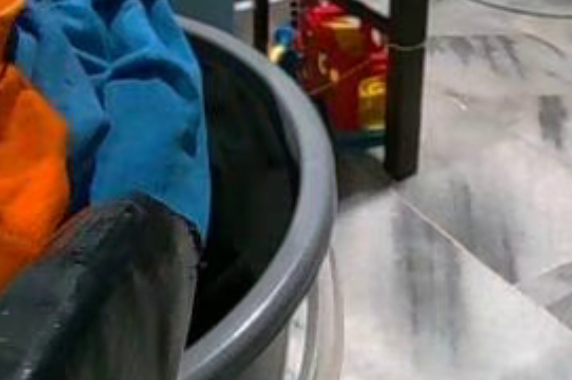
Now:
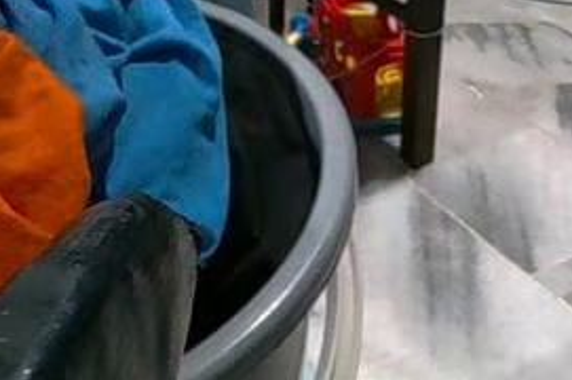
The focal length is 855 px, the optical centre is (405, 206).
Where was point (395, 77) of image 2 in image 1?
[379, 89]
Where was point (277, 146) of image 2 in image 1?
[257, 161]
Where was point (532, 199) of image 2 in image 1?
[515, 210]
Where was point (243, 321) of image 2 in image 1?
[224, 332]
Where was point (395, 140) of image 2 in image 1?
[379, 152]
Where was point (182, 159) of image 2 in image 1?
[164, 174]
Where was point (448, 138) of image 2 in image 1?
[431, 150]
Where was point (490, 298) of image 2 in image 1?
[473, 309]
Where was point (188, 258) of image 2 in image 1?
on the gripper
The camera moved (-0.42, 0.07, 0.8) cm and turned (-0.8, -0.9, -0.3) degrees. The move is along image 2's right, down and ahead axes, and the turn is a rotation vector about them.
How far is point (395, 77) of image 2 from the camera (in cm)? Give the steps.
In image 1: (379, 89)
Lens distortion: small
Corrected for the turn = (379, 89) rotated by (0.8, 0.9, 0.3) degrees = (393, 77)
Parallax in x = 393 − 395 = -2 px, too small to triangulate
Estimated depth ≈ 130.9 cm
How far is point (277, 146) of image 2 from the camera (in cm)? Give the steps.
In image 1: (257, 161)
Lens distortion: small
Corrected for the turn = (257, 161) rotated by (0.8, 0.9, 0.3) degrees = (271, 148)
Parallax in x = 271 − 277 = -6 px, too small to triangulate
Estimated depth ≈ 42.1 cm
